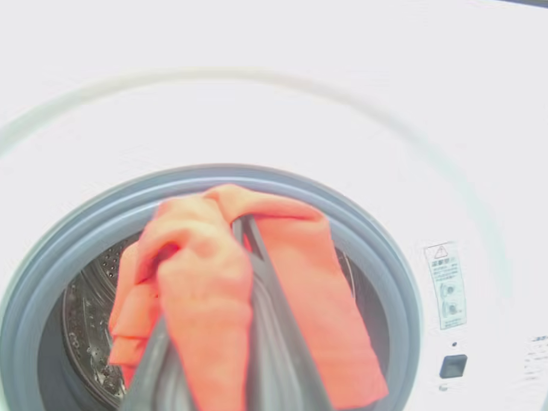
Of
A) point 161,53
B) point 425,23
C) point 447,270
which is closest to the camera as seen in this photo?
point 161,53

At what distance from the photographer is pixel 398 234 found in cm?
24.3

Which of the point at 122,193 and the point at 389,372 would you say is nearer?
the point at 122,193

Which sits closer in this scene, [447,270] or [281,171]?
[281,171]

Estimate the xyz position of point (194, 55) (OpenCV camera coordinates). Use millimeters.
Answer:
(-47, -89, 168)

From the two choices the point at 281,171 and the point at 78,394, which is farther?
the point at 78,394

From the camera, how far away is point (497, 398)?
0.935 feet

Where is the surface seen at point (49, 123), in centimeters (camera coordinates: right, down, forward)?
(-13.8, -5.1, 16.3)

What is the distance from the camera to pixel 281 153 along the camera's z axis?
0.206 m

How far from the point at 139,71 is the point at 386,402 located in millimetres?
333

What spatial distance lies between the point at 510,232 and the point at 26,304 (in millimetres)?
360

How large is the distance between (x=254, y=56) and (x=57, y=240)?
17.8 centimetres

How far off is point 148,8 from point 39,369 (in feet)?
0.889

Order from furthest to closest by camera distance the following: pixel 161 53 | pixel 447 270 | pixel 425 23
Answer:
pixel 447 270
pixel 425 23
pixel 161 53

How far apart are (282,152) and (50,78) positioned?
149 mm

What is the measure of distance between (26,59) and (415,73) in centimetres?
23.7

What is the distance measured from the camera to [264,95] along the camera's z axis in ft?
0.628

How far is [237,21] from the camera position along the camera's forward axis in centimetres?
17.0

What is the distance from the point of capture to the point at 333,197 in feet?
0.726

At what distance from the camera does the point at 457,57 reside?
0.204 meters

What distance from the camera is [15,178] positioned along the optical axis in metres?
0.170

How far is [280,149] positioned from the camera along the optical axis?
205mm

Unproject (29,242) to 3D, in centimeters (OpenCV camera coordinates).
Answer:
(-16.8, 2.6, 18.2)
